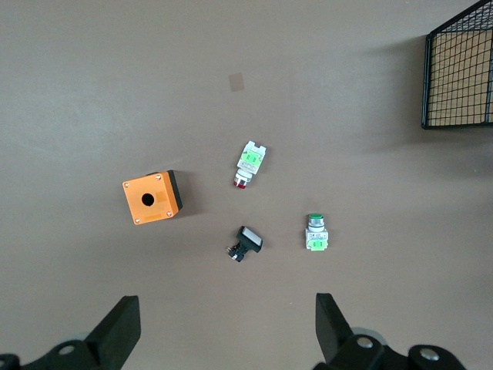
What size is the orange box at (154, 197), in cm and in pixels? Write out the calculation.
Physical span ≈ 8.6 cm
Edges: (129, 204), (178, 191)
Apparent span = √((178 - 129)² + (204 - 191)²) = 51 px
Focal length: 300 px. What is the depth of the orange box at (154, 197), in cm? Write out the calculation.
Depth = focal length × physical span / apparent span = 300 × 8.6 / 51 = 50.6 cm
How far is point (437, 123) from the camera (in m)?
0.518
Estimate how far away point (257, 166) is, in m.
0.523
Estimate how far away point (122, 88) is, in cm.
53.2
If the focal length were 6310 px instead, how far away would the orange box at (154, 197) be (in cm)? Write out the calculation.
Depth = focal length × physical span / apparent span = 6310 × 8.6 / 51 = 1064.0 cm
